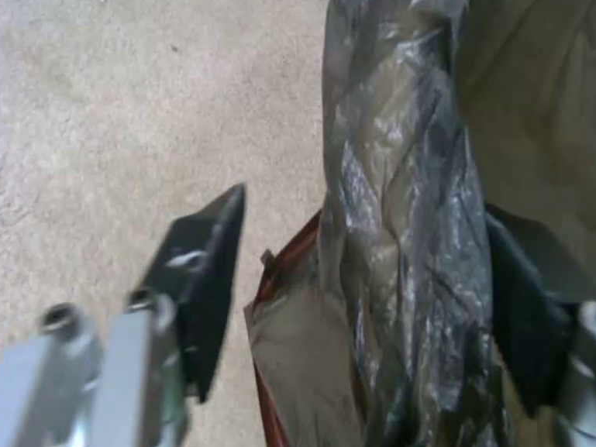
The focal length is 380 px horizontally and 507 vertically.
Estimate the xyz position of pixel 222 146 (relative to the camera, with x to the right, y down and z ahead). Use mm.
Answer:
(-66, -50, 329)

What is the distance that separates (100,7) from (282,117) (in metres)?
0.184

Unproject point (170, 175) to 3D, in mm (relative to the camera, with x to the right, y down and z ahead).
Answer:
(-108, -30, 323)

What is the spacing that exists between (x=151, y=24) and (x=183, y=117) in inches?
3.08

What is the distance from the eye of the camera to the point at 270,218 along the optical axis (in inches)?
12.66

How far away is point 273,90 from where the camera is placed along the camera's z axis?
0.353m

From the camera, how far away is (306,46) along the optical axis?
0.378m

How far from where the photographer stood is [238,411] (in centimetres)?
26.7

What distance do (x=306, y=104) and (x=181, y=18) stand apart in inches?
5.17

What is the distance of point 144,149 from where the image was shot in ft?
1.065

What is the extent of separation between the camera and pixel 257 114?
0.343 meters

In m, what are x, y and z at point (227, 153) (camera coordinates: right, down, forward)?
(-0.061, -0.045, 0.328)

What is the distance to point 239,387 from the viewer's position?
273 mm

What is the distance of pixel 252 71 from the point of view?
13.92 inches

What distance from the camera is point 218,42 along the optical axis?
354 millimetres
